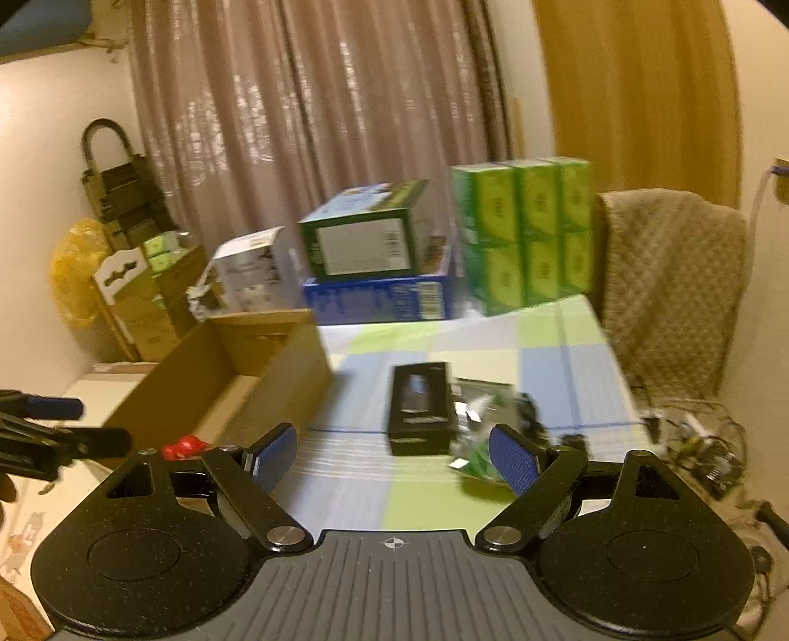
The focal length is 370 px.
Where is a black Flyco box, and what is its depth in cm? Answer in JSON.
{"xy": [420, 401], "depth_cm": 44.7}
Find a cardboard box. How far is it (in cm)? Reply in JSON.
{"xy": [242, 374], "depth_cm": 63.2}
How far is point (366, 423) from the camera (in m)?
0.493
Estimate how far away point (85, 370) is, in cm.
135.3
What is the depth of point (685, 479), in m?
0.569
